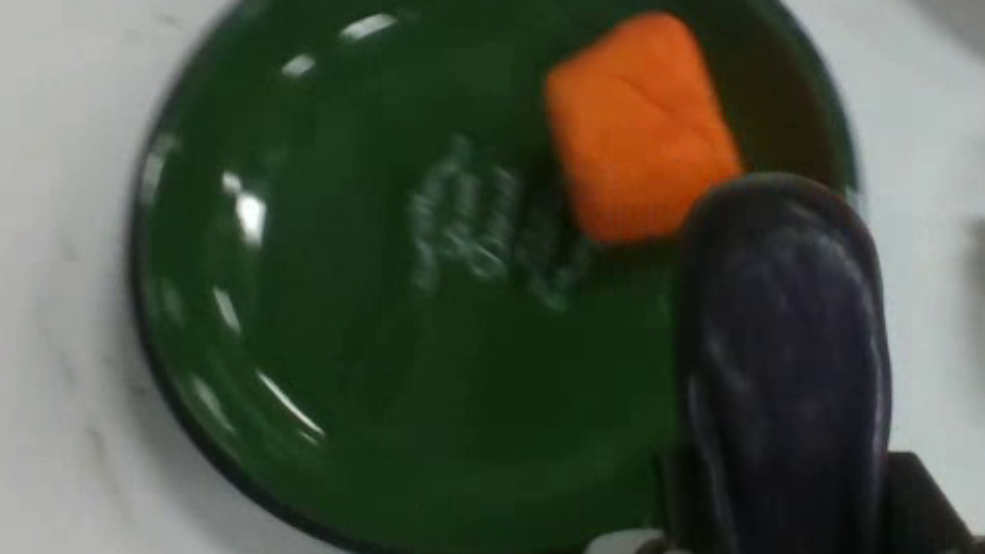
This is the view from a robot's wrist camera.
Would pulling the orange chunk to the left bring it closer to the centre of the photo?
yes

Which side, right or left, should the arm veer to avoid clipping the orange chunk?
left

